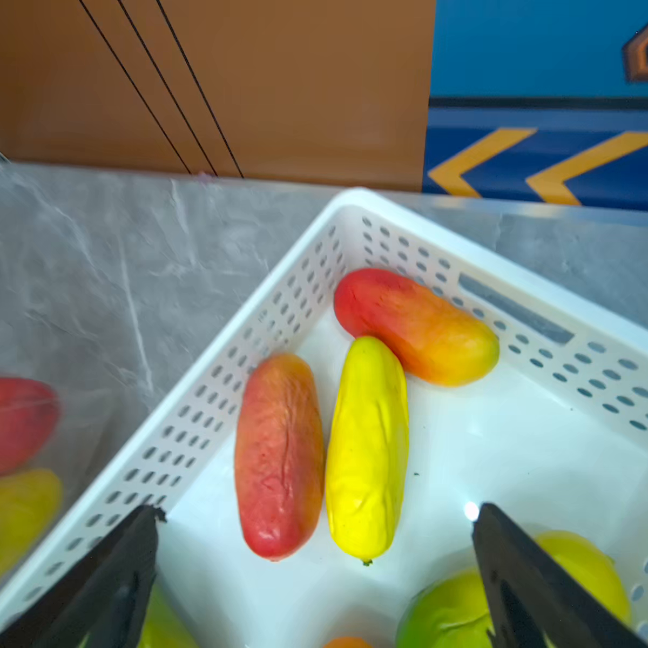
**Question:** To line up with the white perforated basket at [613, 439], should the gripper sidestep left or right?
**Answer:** right

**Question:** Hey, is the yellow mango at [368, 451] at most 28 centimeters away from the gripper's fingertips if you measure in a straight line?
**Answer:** Yes.

